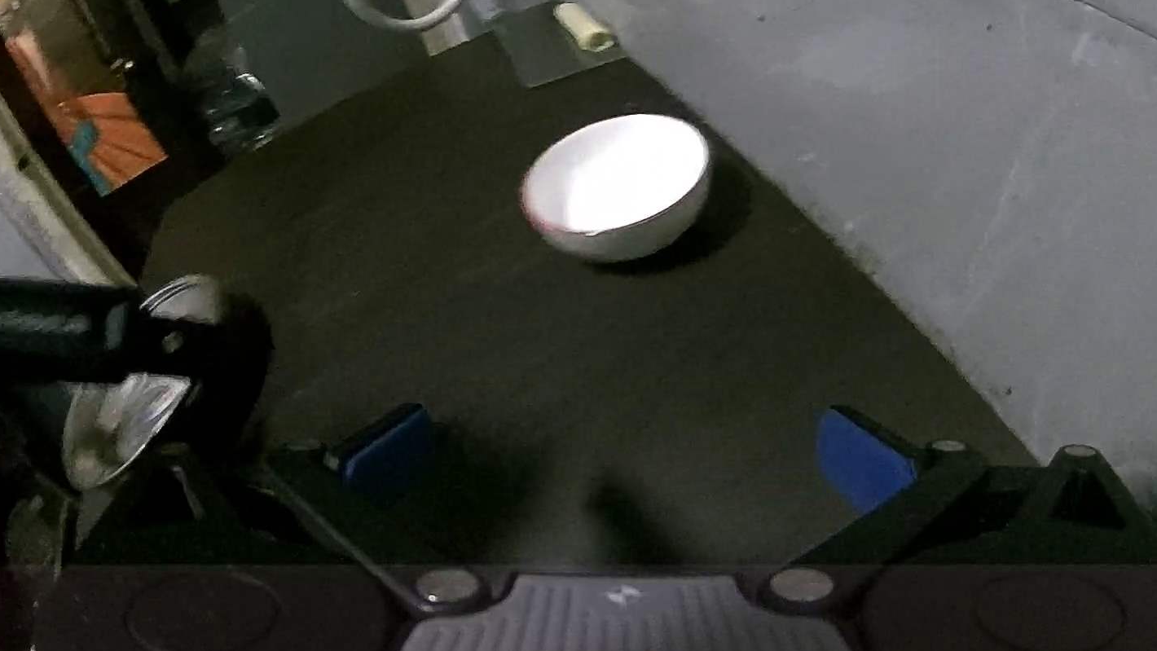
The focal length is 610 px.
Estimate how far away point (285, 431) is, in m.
0.254
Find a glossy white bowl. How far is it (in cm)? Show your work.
Location: (618, 186)
Endpoints: (523, 210), (713, 170)
Size in pixels = sqrt((713 - 523)^2 + (210 - 170)^2) = 194 px
Physical size ≈ 8.4 cm
Distance = focal length * physical size / size in pixels = 610 * 8.4 / 194 = 26.4 cm
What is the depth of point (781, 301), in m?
0.239
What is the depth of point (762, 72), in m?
0.254
